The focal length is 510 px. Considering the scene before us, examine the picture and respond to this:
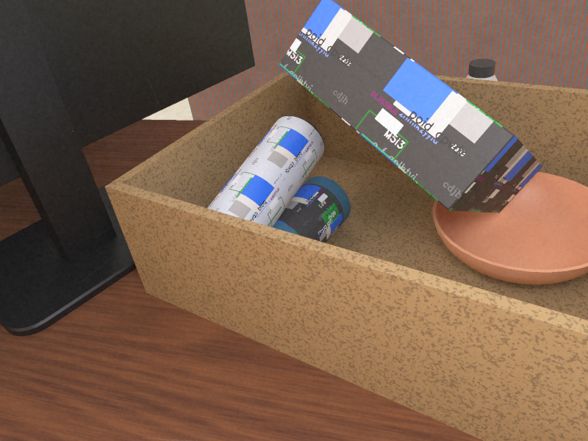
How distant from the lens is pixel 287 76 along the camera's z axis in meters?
0.585

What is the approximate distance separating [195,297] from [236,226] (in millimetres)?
116

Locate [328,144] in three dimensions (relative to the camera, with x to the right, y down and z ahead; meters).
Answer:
(0.044, -0.096, 0.646)

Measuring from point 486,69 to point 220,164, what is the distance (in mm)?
331

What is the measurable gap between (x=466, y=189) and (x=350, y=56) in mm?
116

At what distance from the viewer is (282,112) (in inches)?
23.37

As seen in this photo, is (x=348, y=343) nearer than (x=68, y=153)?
Yes

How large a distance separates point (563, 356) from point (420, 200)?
0.309 m

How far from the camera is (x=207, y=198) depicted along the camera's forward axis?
1.697 ft

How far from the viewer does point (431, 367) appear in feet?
1.050

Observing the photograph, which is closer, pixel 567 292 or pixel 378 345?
pixel 378 345

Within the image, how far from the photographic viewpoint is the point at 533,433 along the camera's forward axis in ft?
0.991

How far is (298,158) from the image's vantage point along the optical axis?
44.2 cm

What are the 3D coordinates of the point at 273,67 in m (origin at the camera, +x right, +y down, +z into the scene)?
(-0.045, -0.332, 1.107)

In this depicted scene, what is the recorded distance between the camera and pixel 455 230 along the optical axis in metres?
0.484

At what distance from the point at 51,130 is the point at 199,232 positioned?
0.196m

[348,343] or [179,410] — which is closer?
[348,343]

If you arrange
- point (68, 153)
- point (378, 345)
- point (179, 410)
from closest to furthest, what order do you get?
1. point (378, 345)
2. point (179, 410)
3. point (68, 153)

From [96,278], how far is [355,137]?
1.086ft

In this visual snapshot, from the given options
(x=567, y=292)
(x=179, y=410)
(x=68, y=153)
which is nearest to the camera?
(x=179, y=410)

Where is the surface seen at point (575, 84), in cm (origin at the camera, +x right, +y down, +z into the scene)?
(52.7, -25.4, 95.8)

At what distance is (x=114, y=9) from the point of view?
1.646 ft

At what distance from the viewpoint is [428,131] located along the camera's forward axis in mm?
313
